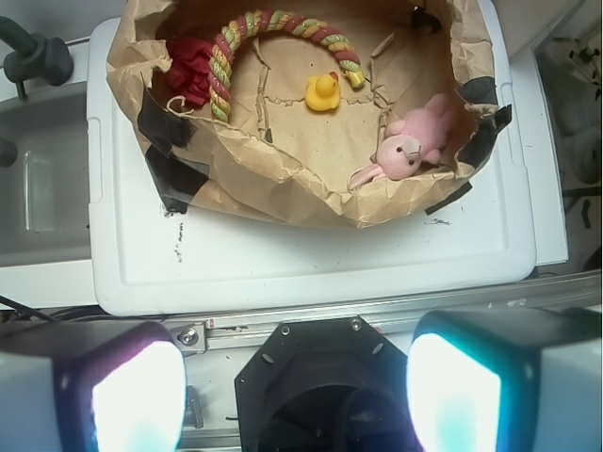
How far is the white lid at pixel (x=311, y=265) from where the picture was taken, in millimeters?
Looks like 289 mm.
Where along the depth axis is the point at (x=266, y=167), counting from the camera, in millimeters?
Estimated at 177 mm.
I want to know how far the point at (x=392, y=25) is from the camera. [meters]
Estimated at 0.292 m.
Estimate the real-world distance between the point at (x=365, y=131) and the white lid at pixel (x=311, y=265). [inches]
They're about 5.3 in apart.
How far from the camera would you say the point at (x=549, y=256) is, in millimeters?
286 mm from the camera.
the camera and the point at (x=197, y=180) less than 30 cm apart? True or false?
true
